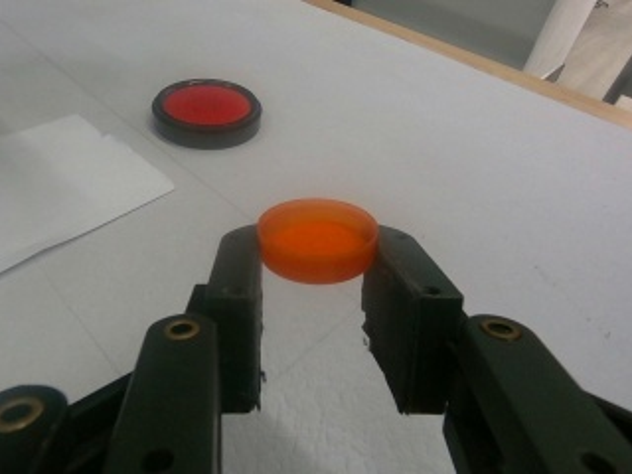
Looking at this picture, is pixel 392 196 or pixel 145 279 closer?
pixel 145 279

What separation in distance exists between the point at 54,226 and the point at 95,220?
1.8 centimetres

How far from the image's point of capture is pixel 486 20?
1.49 meters

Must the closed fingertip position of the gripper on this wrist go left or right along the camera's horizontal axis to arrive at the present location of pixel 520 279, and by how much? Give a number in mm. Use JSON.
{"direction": "right", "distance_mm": 98}

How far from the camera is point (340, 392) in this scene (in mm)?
156

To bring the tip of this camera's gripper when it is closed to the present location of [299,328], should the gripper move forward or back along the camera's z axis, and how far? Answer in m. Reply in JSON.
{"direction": "forward", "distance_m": 0.059}

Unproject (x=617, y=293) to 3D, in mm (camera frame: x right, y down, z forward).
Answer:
(141, 27, 216)

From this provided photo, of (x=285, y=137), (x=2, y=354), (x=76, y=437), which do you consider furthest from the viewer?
(x=285, y=137)

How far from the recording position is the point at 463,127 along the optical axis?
12.43 inches

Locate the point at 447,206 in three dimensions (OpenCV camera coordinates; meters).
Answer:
(0.072, -0.017, 0.245)

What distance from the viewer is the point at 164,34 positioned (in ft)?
1.21

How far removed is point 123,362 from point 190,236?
6.9 cm

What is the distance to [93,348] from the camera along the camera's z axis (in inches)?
5.94

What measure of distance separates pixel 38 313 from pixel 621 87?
1.71 m

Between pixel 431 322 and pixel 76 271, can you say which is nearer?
pixel 431 322

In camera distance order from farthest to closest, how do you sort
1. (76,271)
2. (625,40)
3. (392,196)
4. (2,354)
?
(625,40), (392,196), (76,271), (2,354)

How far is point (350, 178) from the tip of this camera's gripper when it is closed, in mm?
146

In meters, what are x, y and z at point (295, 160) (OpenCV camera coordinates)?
(-0.013, -0.046, 0.257)

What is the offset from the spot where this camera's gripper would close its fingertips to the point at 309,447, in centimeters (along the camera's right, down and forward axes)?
(-0.1, 6.2, 2.7)

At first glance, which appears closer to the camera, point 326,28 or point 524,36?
point 326,28

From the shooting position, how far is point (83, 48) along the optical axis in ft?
1.07

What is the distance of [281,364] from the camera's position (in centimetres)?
15.9

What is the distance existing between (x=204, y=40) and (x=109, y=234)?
0.811 feet

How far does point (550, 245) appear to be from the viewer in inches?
9.21

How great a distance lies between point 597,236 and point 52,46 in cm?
40.1

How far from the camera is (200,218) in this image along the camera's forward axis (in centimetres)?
20.9

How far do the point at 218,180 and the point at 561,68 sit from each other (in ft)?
7.49
